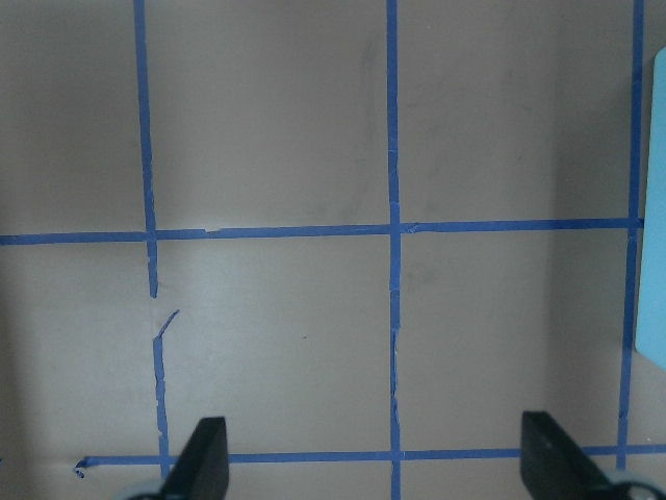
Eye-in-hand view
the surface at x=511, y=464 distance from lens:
51 centimetres
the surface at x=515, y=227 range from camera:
48 centimetres
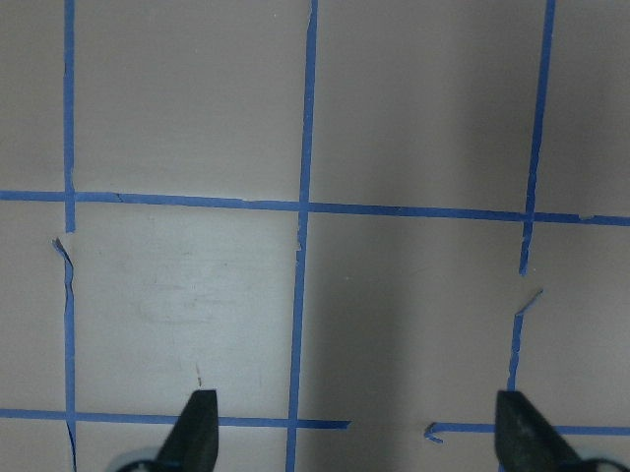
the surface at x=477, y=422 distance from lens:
51 centimetres
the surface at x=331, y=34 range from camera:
46 centimetres
